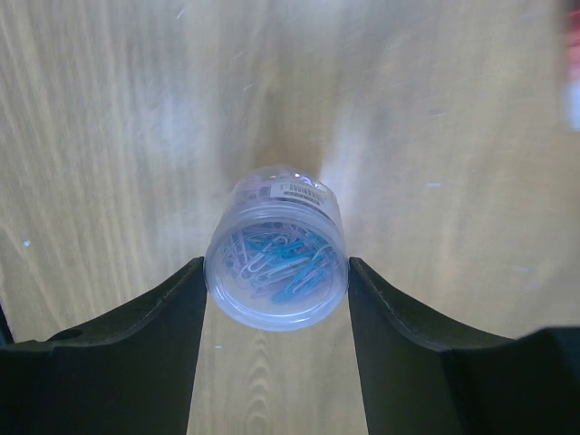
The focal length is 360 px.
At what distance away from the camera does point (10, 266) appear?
24.2 centimetres

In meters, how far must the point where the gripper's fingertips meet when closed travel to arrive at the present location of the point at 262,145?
0.09

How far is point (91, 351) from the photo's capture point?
0.06 meters

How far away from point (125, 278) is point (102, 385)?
0.676 ft

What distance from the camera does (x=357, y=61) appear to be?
19.2cm

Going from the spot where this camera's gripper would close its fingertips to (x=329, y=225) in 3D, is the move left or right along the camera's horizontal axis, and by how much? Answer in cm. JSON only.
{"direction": "right", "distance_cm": 2.1}

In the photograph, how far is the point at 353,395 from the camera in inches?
12.48

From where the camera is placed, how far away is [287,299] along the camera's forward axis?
0.15 meters

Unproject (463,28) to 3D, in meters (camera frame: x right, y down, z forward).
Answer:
(0.091, -0.102, 0.187)

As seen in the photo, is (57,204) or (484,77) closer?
(484,77)

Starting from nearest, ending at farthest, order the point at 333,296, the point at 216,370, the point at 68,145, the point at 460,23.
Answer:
1. the point at 333,296
2. the point at 460,23
3. the point at 68,145
4. the point at 216,370

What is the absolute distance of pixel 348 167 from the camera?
0.720 ft

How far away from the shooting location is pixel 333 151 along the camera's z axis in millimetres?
215

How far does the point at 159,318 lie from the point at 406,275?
0.678 ft

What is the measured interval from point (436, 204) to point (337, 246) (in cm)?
12.2

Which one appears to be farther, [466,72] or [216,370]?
[216,370]

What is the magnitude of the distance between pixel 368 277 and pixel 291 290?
0.139 feet

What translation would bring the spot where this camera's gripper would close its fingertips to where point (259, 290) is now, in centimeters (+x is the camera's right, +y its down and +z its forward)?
(-0.8, 1.0, 0.0)

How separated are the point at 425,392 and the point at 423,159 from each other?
0.597 ft

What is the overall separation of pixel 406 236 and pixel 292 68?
133 mm

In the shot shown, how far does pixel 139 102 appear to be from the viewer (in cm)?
19.7

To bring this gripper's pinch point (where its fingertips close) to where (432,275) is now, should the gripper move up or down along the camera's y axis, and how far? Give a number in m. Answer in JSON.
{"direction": "down", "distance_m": 0.021}

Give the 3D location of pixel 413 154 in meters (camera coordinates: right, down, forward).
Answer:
(0.074, -0.040, 0.218)

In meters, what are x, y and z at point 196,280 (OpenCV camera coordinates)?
(-0.033, 0.021, 0.123)

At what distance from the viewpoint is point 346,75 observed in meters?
0.20

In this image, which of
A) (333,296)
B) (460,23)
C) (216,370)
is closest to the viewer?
(333,296)
